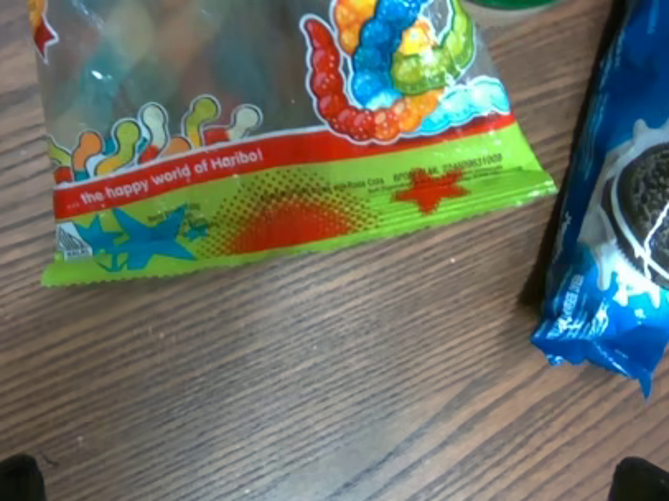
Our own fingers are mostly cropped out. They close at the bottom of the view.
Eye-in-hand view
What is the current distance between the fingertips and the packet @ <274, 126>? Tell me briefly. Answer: My estimate: 90 mm.
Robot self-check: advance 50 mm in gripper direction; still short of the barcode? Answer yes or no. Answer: yes
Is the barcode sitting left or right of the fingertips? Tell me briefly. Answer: Left!
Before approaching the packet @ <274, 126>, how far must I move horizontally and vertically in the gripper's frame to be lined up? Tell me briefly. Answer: Move 11 mm left and 51 mm up.
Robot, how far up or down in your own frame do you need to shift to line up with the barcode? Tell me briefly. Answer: 14 mm up.
